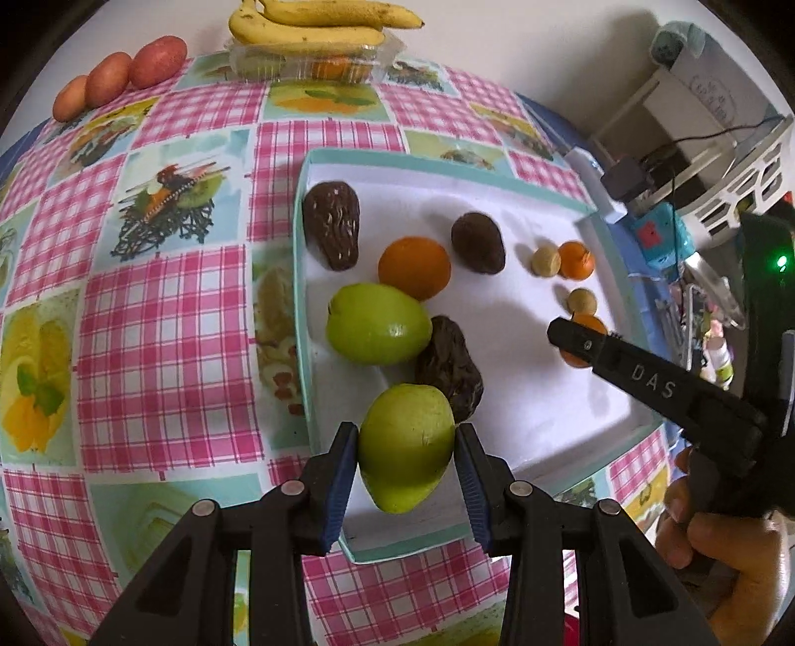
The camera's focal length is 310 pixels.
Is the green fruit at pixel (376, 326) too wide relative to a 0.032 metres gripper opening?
yes
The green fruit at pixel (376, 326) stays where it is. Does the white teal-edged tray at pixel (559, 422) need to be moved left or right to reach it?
left
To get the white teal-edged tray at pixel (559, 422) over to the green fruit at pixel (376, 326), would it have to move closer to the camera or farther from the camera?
closer
